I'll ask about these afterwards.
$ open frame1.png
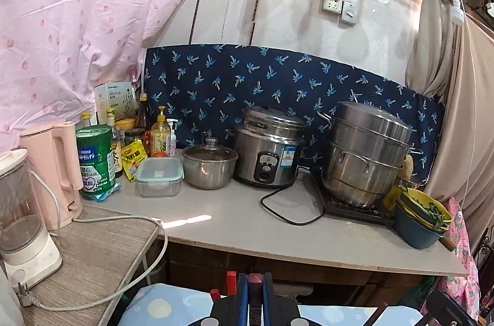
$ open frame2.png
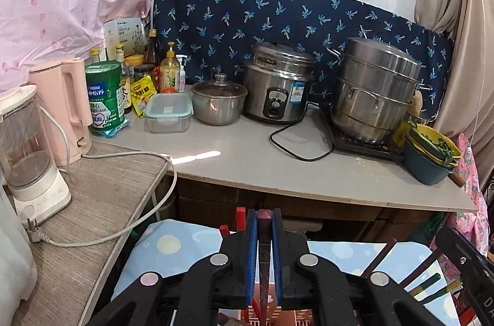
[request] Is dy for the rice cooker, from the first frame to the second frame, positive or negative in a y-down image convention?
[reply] Negative.
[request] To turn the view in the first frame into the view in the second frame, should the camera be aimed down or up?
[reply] Down.
